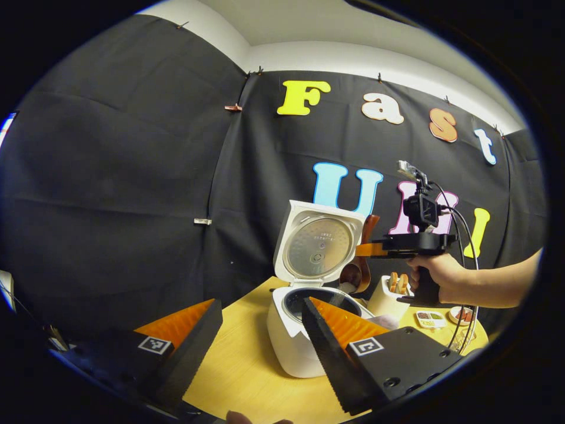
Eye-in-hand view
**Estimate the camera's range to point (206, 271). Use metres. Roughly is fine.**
0.95 m

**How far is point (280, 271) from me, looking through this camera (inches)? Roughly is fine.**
19 in

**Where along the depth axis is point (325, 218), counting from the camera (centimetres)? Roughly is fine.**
46 cm

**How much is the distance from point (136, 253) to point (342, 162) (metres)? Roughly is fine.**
1.02 m

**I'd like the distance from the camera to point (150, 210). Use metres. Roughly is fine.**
0.63 m

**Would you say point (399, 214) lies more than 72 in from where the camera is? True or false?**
false

